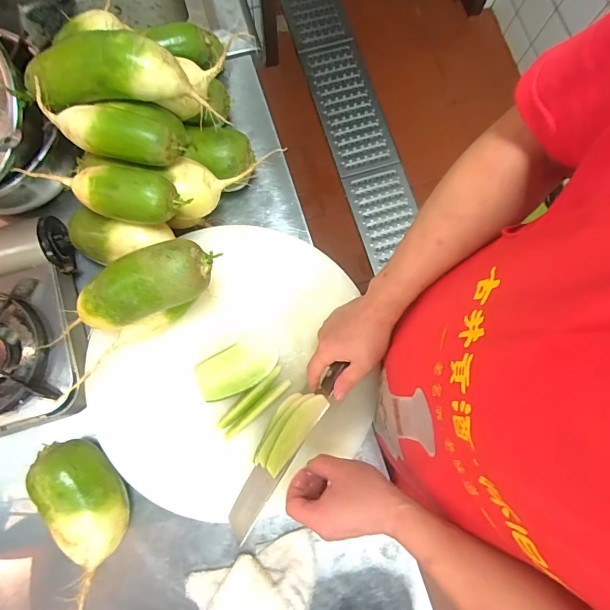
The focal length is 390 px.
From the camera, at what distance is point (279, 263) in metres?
0.589

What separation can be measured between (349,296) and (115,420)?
393 millimetres

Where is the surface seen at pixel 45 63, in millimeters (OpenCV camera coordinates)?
(-313, -291, 474)

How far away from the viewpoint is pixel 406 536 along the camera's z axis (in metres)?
0.384

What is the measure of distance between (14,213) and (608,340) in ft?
2.581

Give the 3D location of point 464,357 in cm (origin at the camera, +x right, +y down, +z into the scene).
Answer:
(11.9, 3.9, 29.2)

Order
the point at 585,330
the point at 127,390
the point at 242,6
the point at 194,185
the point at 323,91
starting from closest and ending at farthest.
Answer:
the point at 585,330 < the point at 194,185 < the point at 127,390 < the point at 242,6 < the point at 323,91

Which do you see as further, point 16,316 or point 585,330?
point 16,316

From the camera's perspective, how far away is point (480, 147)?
1.201 feet

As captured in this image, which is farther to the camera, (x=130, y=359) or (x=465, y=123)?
(x=465, y=123)

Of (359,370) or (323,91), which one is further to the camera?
(323,91)

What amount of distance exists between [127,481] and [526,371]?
1.738 feet

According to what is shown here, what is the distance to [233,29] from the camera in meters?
0.749

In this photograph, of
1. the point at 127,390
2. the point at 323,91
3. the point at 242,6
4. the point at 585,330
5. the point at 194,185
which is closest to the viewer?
the point at 585,330

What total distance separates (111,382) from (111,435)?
78 millimetres

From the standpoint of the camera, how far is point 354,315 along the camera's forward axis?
0.469 metres

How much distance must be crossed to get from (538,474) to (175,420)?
492 mm

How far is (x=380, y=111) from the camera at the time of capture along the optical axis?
62.49 inches

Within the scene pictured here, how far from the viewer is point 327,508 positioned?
1.314 feet

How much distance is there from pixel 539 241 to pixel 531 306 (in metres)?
0.052

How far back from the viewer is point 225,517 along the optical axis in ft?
1.753

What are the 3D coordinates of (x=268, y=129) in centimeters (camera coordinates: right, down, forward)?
(-6.4, -30.6, 68.5)

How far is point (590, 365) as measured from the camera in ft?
0.660
